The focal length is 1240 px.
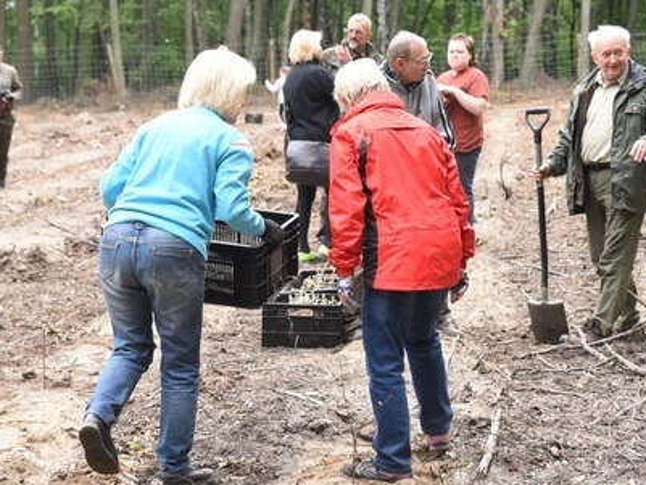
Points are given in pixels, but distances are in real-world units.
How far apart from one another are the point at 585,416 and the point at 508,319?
2.25 meters

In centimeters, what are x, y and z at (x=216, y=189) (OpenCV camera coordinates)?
(-43, -22, 507)

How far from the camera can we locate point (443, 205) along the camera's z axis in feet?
17.0

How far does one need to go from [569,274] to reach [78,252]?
4.83m

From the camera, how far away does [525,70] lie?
106ft

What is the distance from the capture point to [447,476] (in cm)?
546

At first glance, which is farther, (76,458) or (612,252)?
(612,252)

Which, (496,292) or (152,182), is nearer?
(152,182)

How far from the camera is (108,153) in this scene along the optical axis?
21734 millimetres

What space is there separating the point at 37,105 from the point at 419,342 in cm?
2909

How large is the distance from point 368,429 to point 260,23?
3496cm

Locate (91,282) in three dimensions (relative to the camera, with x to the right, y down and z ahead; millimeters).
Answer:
(-1943, 339, 10559)

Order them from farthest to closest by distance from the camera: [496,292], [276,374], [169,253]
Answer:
[496,292] > [276,374] > [169,253]

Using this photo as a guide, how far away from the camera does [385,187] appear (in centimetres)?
512

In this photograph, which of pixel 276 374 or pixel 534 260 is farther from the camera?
pixel 534 260

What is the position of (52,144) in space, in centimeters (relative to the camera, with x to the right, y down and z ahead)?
(-505, -184, 2355)

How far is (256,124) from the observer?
83.3ft

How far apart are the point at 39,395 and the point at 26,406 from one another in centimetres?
23

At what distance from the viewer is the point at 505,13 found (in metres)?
35.9

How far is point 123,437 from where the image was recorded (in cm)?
611

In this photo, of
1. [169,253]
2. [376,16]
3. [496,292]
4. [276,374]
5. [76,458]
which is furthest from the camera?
[376,16]

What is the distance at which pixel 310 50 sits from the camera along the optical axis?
9.02 metres

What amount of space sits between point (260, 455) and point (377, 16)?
32.0 meters
